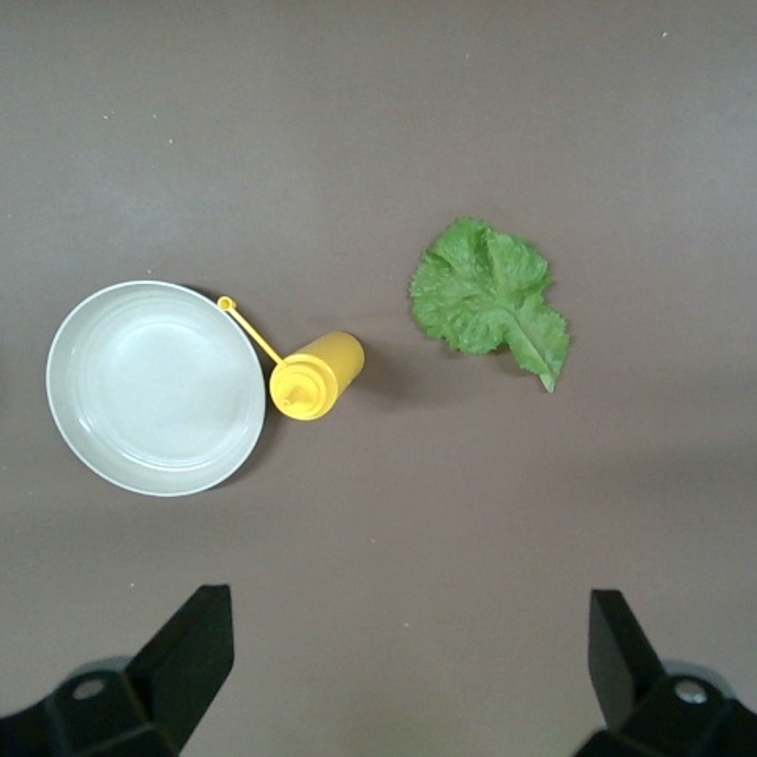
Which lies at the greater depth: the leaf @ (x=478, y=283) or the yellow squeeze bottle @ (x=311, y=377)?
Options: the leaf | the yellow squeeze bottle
the leaf
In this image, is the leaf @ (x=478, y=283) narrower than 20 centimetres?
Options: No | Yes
Yes
